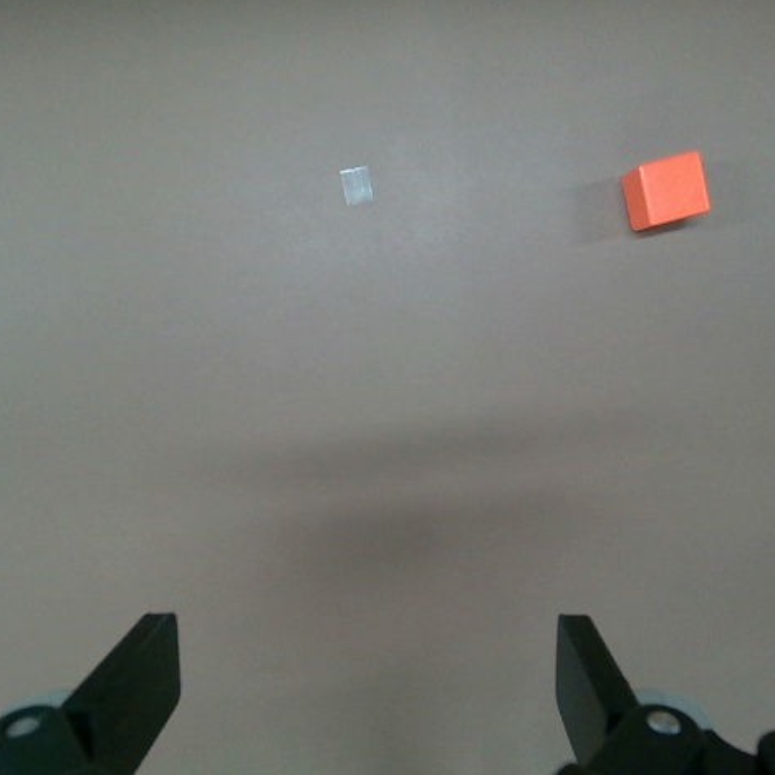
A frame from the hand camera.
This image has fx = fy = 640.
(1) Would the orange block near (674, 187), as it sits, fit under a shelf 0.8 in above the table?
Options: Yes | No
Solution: No
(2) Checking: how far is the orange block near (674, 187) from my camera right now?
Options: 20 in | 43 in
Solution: 20 in
